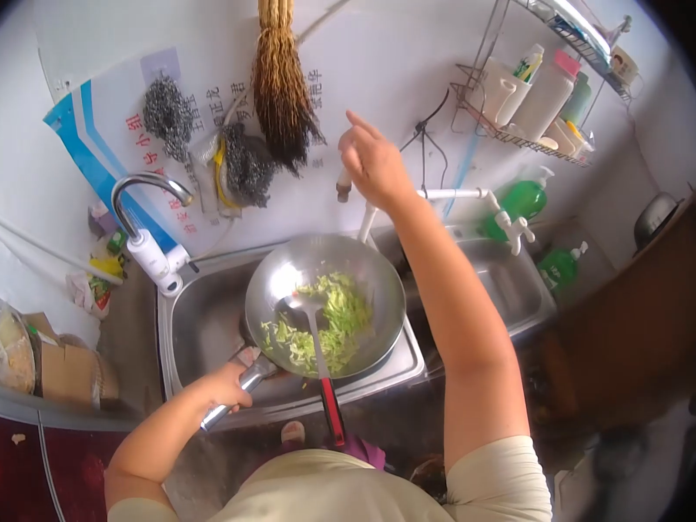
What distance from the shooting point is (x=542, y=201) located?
0.62 m

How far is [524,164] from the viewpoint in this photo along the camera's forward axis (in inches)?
23.37

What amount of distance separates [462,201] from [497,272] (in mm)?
264

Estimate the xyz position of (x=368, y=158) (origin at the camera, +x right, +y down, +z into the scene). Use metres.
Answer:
(0.024, -0.113, 0.282)

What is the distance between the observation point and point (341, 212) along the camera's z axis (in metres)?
0.64

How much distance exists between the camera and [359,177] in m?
0.29

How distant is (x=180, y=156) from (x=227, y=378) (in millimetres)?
329

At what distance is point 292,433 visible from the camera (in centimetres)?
102.7

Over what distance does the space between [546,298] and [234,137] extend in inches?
36.16

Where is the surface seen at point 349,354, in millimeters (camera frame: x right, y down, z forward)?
(6, 191, 527)

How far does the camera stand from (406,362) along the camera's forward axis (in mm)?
517

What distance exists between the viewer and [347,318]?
585 millimetres

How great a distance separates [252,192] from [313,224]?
0.27 m

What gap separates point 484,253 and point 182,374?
35.43 inches

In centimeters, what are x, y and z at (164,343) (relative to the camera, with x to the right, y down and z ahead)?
(-37.0, 16.4, 43.4)

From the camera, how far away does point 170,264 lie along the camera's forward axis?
446 millimetres

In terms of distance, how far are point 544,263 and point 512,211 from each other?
24.1cm

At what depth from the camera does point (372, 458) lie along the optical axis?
0.47 meters
